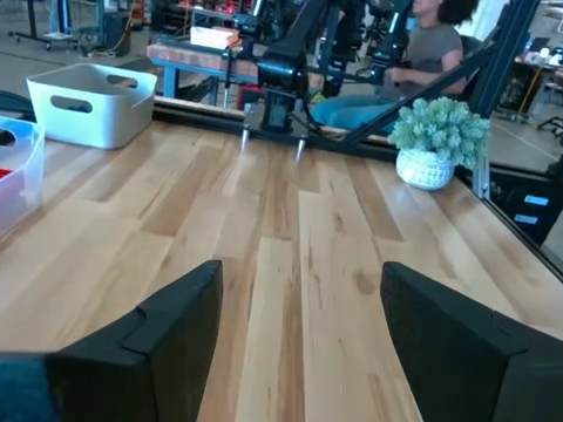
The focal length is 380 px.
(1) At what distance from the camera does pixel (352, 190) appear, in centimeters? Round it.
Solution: Around 60 centimeters
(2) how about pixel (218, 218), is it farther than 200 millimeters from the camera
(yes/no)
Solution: Yes
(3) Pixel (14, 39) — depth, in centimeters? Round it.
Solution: Around 503 centimeters
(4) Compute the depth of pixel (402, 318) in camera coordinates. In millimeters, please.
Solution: Around 92 millimeters
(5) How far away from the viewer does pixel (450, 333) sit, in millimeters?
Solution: Around 73 millimeters
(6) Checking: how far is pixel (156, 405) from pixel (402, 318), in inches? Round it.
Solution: Around 2 inches
